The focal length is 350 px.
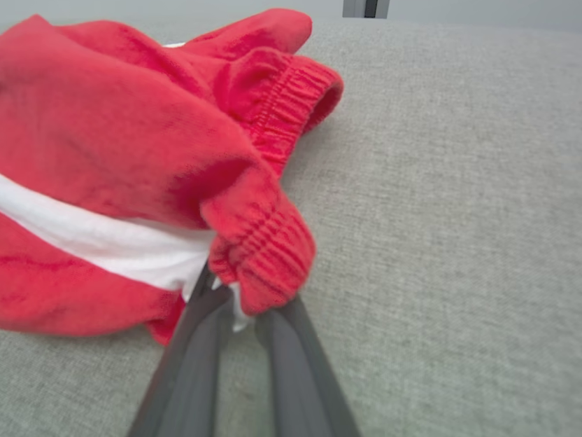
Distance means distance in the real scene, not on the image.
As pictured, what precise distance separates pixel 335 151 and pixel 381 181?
0.087 ft

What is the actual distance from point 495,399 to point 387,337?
31 millimetres

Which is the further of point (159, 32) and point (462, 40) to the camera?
point (159, 32)

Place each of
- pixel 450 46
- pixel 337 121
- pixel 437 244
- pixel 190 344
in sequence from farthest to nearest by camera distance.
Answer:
pixel 450 46 > pixel 337 121 > pixel 437 244 > pixel 190 344

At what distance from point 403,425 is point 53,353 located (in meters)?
0.110

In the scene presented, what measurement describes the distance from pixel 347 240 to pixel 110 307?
8.3 centimetres

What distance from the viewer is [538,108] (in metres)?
0.186

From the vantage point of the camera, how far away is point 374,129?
173mm

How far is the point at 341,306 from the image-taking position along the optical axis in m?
0.111

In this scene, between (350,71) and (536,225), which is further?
(350,71)

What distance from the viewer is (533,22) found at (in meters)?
0.526

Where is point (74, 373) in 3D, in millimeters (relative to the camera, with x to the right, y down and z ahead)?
(-69, 50, 99)

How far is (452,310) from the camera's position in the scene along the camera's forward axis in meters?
0.111

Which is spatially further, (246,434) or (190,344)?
(246,434)

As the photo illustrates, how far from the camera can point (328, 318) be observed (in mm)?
108

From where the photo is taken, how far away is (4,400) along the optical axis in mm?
94

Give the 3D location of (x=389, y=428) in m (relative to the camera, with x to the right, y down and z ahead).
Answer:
(0.026, 0.055, 0.091)

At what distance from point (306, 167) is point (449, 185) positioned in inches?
2.30

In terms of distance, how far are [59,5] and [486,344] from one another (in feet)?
3.032

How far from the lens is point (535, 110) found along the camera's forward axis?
0.185 m

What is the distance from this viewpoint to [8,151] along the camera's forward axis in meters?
0.110

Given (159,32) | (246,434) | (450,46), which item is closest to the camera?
(246,434)

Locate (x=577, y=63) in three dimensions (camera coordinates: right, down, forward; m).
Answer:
(0.178, -0.097, 0.228)
